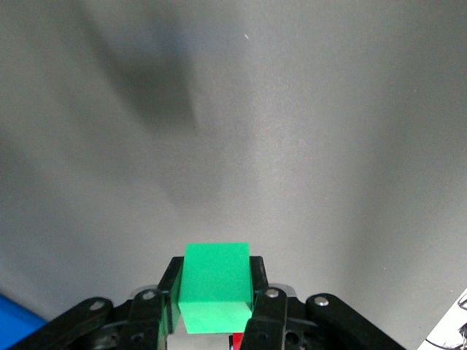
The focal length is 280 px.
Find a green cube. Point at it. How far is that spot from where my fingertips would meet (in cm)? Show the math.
Where the fingertips would meet: pixel (218, 284), depth ≈ 16.4 cm
Green cube: pixel (216, 284), depth ≈ 13.8 cm
Ahead = object depth - fingertip depth = 13.8 - 16.4 = -2.6 cm
Right of the fingertips ≈ 0.1 cm
Down from the fingertips ≈ -1.0 cm
Total distance = √(ahead² + right² + down²) = √((-2.6)² + 0.1² + (-1.0)²) = 2.8 cm
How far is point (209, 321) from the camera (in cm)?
14.2
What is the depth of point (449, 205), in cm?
29.5
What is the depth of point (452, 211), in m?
0.303
